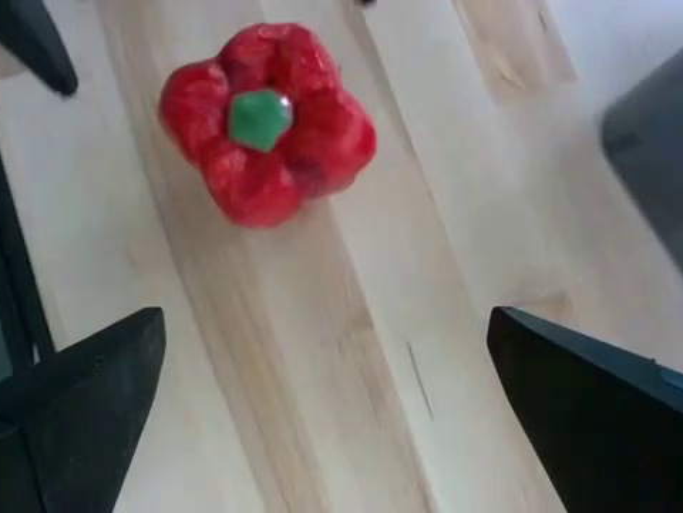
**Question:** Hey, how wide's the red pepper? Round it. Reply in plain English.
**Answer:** Around 6 cm, I'd say.

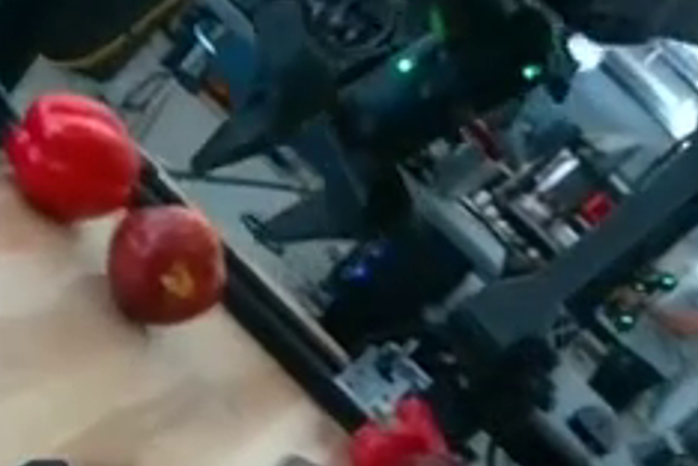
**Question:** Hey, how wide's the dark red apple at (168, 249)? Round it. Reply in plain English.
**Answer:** Around 7 cm, I'd say.

